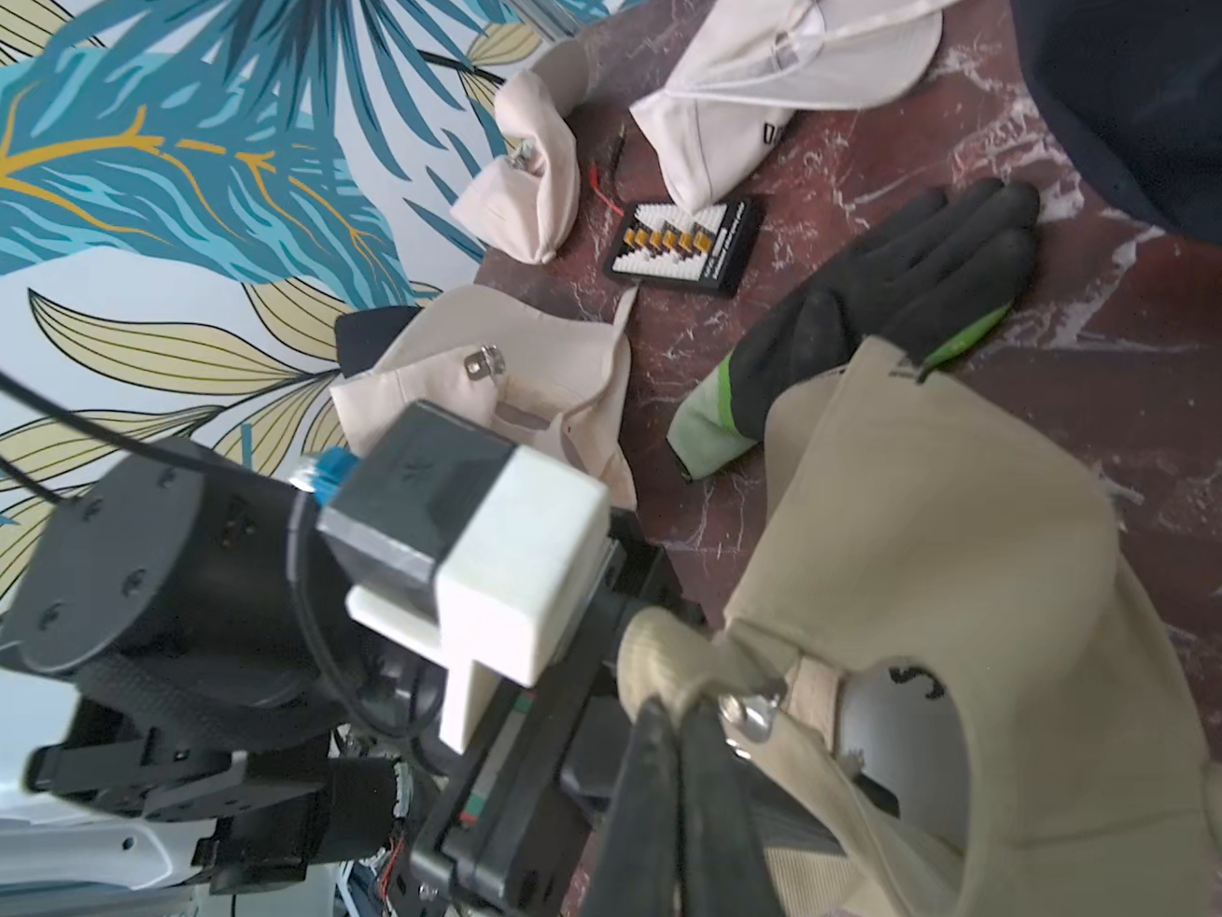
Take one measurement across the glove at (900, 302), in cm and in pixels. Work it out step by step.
True size: about 23.7 cm
Edges: (680, 462), (1038, 203)
Size in the image = sqrt((1038 - 680)^2 + (462 - 203)^2) = 442 px
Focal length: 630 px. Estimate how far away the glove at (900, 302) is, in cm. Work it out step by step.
Depth = focal length * true size / size in the image = 630 * 23.7 / 442 = 33.8 cm
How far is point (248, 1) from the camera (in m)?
0.629
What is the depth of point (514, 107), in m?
0.536
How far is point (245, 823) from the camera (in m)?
0.376
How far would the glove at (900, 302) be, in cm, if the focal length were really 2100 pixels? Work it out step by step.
Depth = focal length * true size / size in the image = 2100 * 23.7 / 442 = 112.6 cm
